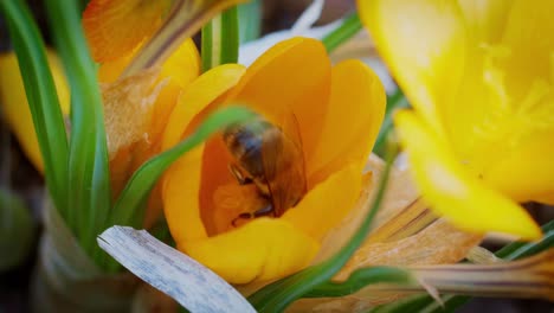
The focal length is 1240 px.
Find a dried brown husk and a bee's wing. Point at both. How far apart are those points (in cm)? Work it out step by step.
Dried brown husk: pixel (130, 122), depth ≈ 14.8 cm
Bee's wing: pixel (284, 165), depth ≈ 14.7 cm
Gap in the image plane ≈ 1.9 cm
Depth gap = 14.8 - 14.7 = 0.1 cm
Total distance = √(gap in the image plane² + depth gap²) = √(1.9² + 0.1²) = 1.9 cm
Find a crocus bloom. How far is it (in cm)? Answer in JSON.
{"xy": [326, 154], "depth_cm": 15.1}
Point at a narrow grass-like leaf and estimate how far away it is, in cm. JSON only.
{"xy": [163, 161], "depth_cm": 13.8}
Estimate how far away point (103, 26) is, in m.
0.144
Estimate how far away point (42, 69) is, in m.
0.148
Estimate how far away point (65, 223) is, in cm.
16.3
